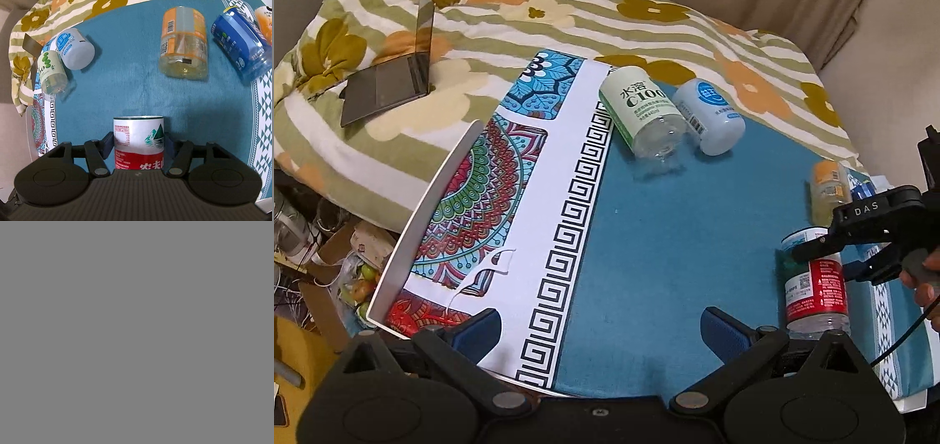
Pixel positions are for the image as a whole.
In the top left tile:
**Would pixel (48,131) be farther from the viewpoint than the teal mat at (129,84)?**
Yep

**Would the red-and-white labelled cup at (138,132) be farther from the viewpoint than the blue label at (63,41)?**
Nope

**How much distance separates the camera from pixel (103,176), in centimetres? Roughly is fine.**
5

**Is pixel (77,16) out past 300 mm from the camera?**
Yep

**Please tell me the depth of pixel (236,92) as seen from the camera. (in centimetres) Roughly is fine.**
13

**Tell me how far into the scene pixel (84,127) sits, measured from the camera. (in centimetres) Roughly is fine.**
22

